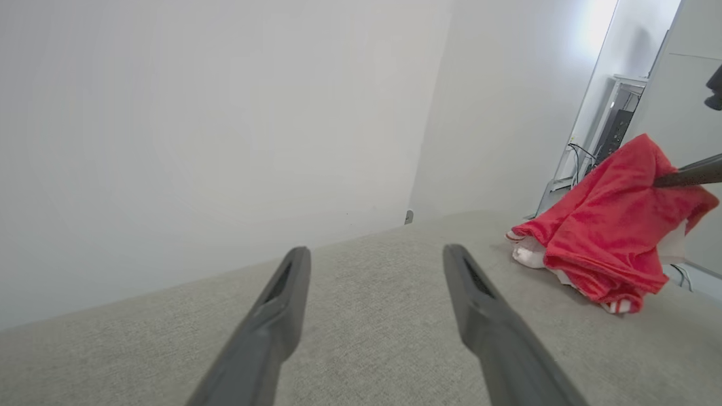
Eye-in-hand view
[INFO] the garment at (611,235) camera depth: 343mm.
[INFO] distance between the garment at (611,235) and the point at (581,280): 70mm.
[INFO] the point at (588,299) distance to camera: 300mm.
[INFO] closer to camera (the point at (581,280) vs the point at (130,261)): The point at (581,280).
[INFO] additional distance the point at (720,359) beyond the point at (355,390): 45mm.
[INFO] the point at (355,390)–the point at (548,223) distance: 312mm.
[INFO] distance camera to the point at (548,223): 387mm.
